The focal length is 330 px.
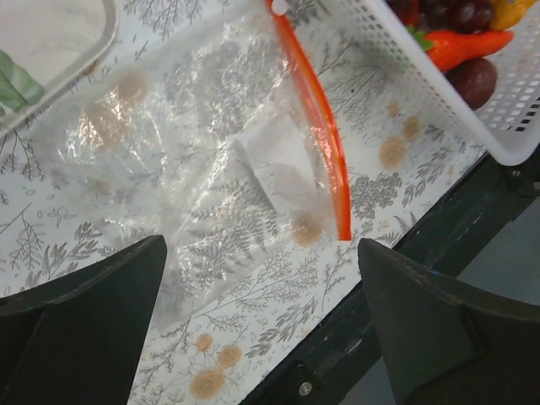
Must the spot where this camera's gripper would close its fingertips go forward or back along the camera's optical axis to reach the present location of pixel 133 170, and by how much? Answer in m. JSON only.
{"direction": "forward", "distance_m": 0.159}

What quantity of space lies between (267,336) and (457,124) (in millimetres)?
316

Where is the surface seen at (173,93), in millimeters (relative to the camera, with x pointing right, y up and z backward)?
(-84, 105, -307)

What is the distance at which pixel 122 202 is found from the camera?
31.1 cm

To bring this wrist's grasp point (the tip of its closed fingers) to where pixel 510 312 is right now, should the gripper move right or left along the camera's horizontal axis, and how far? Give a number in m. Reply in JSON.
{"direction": "right", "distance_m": 0.053}

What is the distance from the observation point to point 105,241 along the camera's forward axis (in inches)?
12.28

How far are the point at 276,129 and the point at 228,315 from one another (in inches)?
8.40

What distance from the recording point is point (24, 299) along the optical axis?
7.8 centimetres

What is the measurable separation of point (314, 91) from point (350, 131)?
70mm

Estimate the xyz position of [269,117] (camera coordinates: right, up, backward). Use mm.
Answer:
(7, 92, -346)

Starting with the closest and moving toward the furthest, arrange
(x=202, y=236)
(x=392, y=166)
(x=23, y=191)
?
(x=23, y=191) → (x=202, y=236) → (x=392, y=166)

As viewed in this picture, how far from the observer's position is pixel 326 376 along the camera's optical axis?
1.483 feet

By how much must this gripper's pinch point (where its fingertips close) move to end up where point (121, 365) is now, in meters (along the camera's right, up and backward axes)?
(-0.045, -0.034, 0.043)

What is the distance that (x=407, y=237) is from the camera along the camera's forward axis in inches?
17.84

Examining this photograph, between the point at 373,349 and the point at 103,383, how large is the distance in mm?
458

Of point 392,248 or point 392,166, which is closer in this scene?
point 392,166

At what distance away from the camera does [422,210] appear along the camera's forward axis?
0.452 metres

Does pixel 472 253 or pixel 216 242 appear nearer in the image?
pixel 216 242

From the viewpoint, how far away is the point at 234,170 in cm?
34.4

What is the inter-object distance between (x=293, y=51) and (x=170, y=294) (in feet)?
0.923

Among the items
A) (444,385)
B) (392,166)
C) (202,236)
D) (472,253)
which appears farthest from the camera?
(472,253)

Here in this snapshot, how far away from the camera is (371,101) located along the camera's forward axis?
0.387 m

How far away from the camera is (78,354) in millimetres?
81

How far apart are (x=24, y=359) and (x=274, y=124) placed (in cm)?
31.4

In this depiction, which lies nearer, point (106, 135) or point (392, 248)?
point (106, 135)

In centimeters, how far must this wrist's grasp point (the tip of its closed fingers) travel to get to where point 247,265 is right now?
22.8

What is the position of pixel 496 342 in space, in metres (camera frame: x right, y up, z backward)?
(0.044, -0.026, -0.062)
